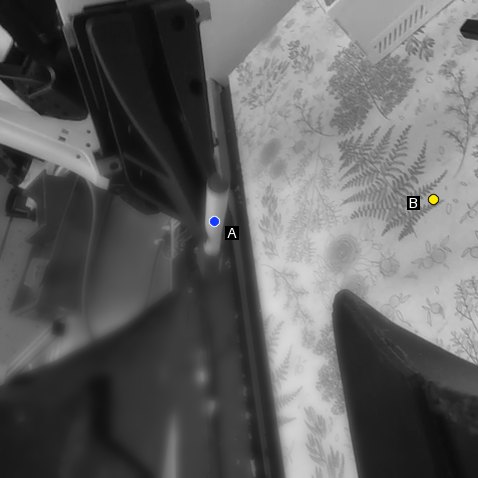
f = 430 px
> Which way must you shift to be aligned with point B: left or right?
right
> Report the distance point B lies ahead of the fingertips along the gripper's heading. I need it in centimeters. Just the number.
18.3
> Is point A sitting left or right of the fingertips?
left
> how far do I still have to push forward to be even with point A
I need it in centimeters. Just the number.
6.4
